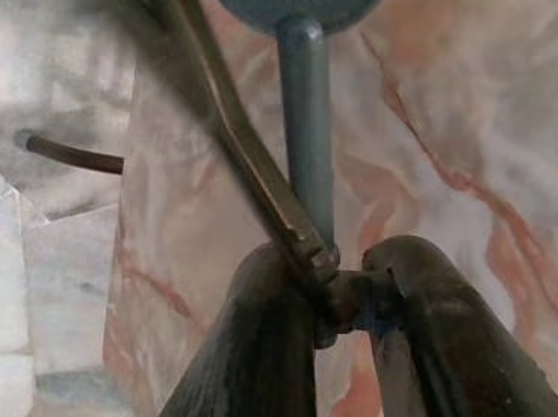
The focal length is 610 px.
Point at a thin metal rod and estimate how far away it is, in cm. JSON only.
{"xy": [303, 44], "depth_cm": 8.5}
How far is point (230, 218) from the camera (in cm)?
45.3
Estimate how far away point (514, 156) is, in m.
0.268
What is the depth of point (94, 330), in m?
0.897
